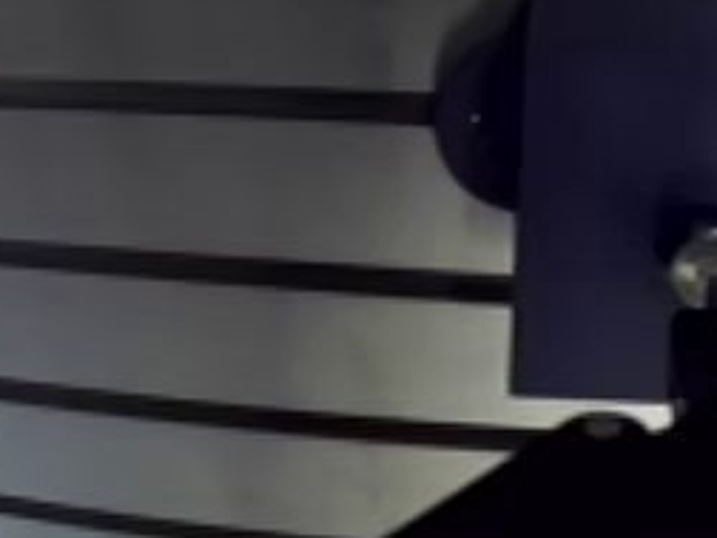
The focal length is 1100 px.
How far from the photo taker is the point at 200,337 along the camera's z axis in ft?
1.05

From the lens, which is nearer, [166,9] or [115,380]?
[166,9]

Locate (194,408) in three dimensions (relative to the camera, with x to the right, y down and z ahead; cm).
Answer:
(-5.2, 4.3, 33.7)

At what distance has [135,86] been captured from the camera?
0.29m

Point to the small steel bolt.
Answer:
(707, 257)

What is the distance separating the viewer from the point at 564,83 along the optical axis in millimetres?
194

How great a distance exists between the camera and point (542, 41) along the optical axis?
0.20 metres

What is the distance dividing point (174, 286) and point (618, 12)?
15.5cm

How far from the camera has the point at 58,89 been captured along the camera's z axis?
29.7 centimetres

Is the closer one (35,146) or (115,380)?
(35,146)

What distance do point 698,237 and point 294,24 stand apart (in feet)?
0.40

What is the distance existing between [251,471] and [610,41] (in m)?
0.19

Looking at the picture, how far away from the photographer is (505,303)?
0.30 m

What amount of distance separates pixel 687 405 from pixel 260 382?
0.637ft

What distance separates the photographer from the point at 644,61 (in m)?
0.19

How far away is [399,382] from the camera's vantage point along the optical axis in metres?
0.31

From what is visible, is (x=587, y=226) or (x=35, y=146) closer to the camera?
(x=587, y=226)

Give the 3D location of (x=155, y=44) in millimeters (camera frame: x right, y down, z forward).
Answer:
(-54, -58, 279)
